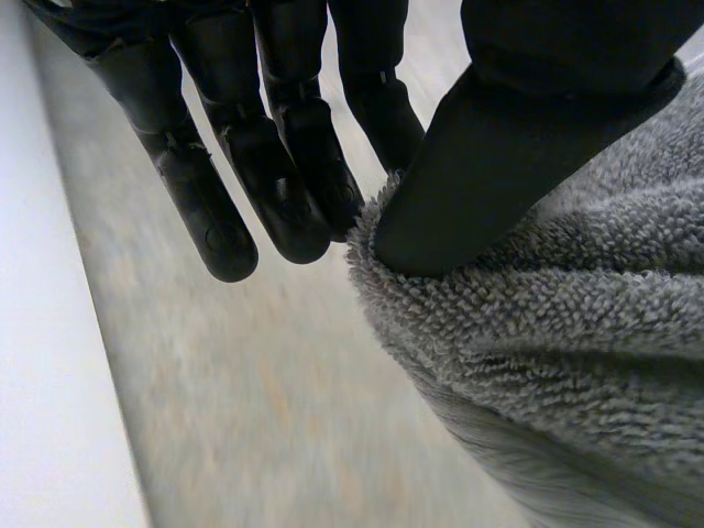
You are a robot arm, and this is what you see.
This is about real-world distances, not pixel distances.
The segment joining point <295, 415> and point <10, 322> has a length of 368 mm.
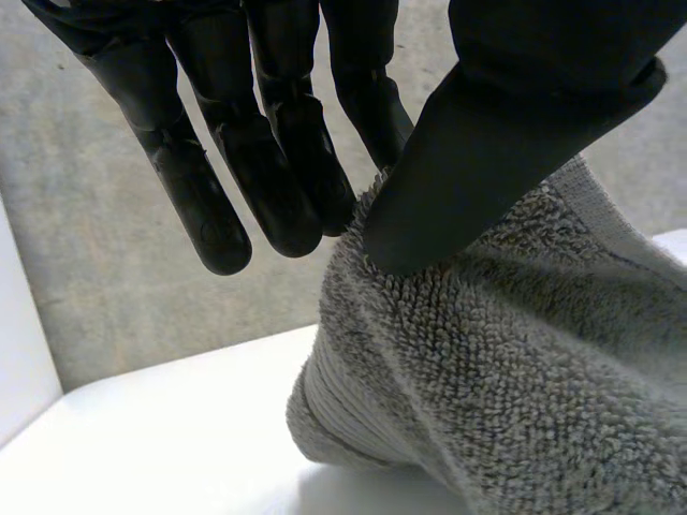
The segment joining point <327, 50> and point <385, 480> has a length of 623 mm.
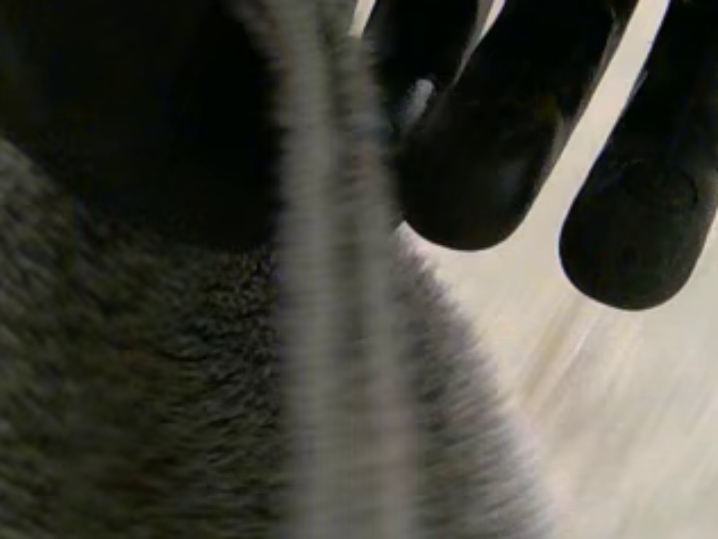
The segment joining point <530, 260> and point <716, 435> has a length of 177 mm.
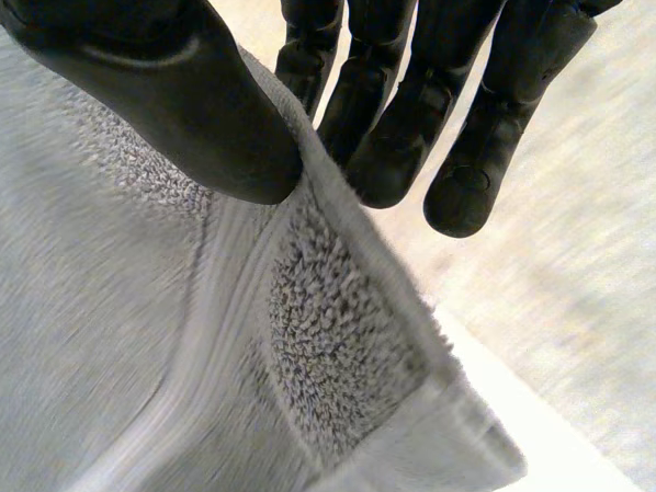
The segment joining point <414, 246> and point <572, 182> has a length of 247 mm.
